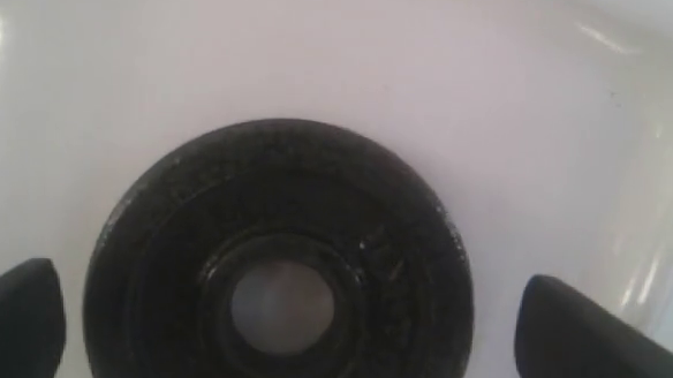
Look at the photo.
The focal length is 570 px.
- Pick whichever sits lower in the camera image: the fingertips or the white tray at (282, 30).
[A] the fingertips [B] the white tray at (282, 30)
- [A] the fingertips
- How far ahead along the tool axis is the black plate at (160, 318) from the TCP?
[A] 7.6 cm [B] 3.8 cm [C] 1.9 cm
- [C] 1.9 cm
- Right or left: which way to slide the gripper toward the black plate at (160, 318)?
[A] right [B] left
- [B] left
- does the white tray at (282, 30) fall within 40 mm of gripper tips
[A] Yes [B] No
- [B] No
